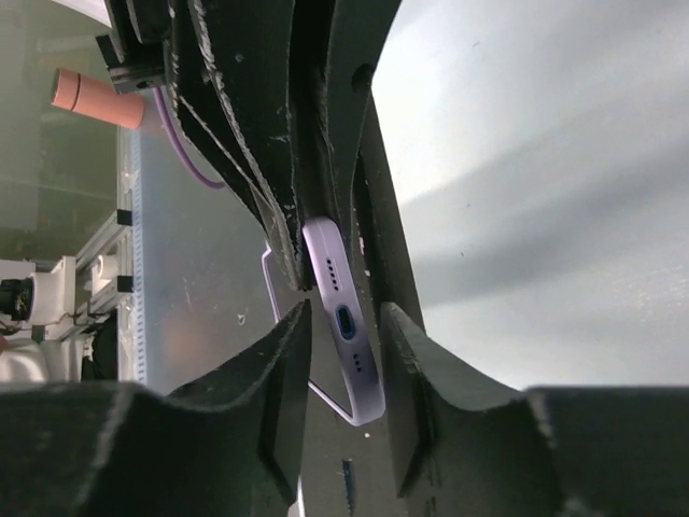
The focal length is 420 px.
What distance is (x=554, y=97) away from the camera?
0.262m

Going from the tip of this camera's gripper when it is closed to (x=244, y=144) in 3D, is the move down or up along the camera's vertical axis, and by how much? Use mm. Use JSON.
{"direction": "up", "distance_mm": 49}

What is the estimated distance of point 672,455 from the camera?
3.1 centimetres

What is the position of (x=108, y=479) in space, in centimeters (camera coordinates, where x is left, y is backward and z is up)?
(1.8, -3.0, -1.6)

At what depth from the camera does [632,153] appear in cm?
22.9

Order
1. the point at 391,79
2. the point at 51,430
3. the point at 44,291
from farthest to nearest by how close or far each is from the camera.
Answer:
the point at 44,291
the point at 391,79
the point at 51,430

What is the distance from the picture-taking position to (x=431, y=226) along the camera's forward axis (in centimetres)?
31.6

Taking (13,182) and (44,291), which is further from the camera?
(13,182)

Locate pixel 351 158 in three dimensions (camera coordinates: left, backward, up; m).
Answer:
(-0.001, -0.137, 0.033)

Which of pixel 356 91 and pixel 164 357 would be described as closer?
pixel 356 91

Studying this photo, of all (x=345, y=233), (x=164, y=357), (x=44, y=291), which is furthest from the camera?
(x=44, y=291)

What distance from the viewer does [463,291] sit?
29.1 centimetres

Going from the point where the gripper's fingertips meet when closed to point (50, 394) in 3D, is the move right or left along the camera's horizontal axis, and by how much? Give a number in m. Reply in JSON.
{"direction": "left", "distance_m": 0.024}

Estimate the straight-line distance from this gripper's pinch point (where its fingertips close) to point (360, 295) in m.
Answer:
0.205

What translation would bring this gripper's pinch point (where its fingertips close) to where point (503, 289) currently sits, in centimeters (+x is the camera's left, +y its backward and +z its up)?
(-10.1, -12.2, -0.1)

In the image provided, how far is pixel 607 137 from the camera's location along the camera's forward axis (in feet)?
0.781

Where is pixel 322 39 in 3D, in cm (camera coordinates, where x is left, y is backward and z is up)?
(0.7, -10.8, 5.8)

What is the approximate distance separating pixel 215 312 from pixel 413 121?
33.0cm

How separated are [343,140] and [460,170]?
0.192 m

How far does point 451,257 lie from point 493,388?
0.758 feet

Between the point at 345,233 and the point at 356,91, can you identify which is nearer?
the point at 356,91

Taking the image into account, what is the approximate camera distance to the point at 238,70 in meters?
0.100

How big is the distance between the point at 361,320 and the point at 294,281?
0.129ft

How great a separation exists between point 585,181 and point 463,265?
9.1 centimetres

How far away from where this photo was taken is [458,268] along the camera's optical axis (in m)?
0.296

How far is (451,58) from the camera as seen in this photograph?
0.319m
